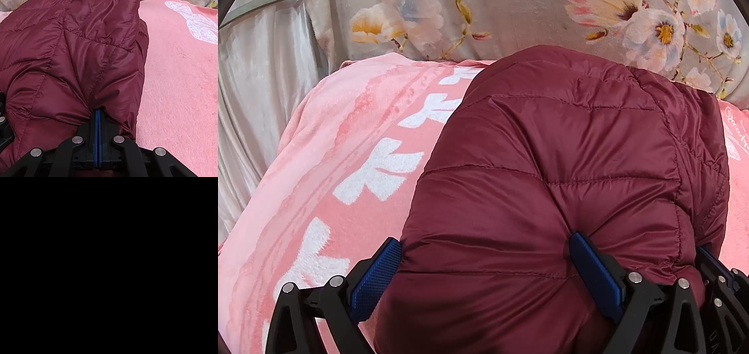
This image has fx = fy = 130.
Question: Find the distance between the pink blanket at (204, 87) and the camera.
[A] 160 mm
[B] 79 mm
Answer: A

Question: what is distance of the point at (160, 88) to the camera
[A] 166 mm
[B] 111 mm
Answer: A

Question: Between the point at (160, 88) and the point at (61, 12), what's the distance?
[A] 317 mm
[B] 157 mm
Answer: B

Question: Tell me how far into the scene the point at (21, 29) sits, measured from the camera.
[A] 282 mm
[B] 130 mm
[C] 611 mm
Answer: B

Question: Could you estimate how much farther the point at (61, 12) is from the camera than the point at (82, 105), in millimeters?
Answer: 21 mm

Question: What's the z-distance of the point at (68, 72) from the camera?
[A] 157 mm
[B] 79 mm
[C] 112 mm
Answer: C

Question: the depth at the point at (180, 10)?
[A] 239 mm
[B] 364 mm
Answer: B

